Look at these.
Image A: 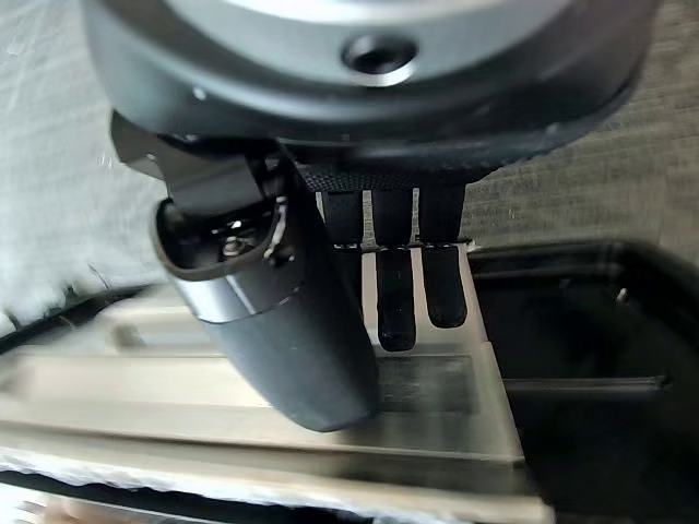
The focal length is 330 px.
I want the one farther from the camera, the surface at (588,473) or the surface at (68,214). surface at (68,214)
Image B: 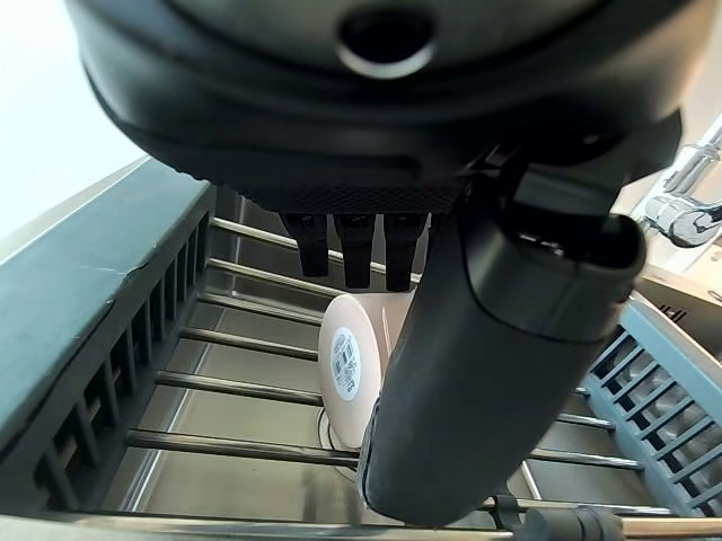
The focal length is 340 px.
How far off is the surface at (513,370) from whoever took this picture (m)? 0.061
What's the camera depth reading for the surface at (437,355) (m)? 0.066
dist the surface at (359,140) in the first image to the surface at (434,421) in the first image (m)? 0.093
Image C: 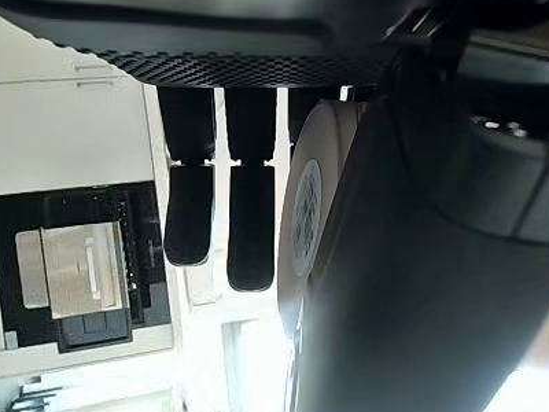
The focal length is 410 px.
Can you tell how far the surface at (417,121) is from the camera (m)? 0.053
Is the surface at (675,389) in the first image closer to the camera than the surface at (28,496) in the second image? No.
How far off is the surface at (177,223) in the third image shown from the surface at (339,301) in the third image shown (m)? 0.093
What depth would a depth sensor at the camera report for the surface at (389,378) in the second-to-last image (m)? 0.083
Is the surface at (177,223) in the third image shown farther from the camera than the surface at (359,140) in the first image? Yes.
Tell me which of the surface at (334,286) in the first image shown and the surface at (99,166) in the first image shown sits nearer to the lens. surface at (334,286) in the first image shown
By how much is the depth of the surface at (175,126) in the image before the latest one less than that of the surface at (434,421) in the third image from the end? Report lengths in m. 0.057
